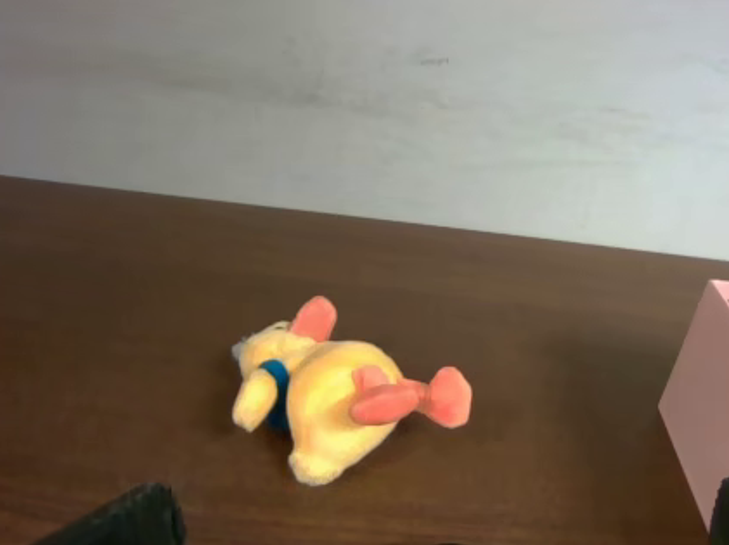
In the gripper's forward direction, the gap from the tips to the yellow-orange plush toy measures 17.6 cm.
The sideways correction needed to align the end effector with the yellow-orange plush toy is 6.1 cm left.
